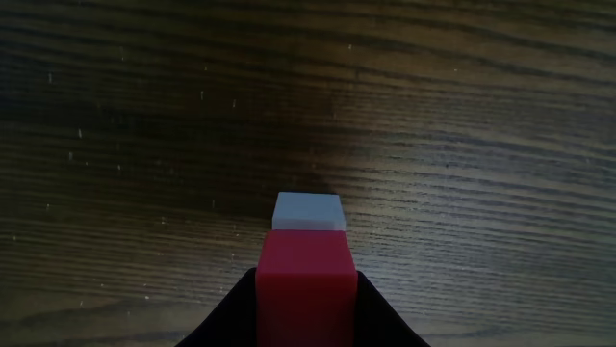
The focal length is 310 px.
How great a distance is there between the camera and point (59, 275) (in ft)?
0.48

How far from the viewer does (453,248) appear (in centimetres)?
14.1

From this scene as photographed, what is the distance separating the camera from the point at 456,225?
0.14 metres

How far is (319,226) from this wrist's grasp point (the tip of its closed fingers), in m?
0.02

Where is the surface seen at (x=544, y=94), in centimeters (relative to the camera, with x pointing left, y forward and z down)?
(-9.6, 12.2, -3.1)

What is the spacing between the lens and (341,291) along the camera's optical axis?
79 mm

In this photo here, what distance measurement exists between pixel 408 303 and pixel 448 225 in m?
0.04

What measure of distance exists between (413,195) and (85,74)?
14.2 centimetres

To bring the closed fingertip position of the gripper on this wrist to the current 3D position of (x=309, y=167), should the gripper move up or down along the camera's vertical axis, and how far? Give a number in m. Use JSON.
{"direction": "up", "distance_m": 0.039}

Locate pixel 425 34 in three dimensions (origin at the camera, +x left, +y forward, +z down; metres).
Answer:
(-0.046, 0.117, -0.053)

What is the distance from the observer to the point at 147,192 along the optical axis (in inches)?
5.30

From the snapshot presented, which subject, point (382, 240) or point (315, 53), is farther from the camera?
point (382, 240)

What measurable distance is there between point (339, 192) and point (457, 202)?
0.170 ft

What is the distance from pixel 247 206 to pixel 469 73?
10.5 centimetres

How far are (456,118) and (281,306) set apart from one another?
99 mm

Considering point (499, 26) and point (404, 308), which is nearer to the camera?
point (499, 26)

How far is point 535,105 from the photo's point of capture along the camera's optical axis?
12.4 centimetres

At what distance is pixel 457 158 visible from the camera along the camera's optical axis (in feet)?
0.42

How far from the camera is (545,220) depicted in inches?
5.39

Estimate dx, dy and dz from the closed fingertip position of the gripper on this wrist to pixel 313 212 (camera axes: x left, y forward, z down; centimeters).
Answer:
(-0.4, 1.7, -2.2)

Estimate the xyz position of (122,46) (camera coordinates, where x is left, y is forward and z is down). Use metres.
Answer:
(0.069, 0.119, -0.049)

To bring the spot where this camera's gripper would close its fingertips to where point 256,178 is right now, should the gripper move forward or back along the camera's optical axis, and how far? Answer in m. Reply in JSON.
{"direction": "forward", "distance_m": 0.036}

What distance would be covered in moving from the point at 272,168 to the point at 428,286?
0.303ft

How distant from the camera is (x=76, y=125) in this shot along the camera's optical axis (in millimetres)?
127
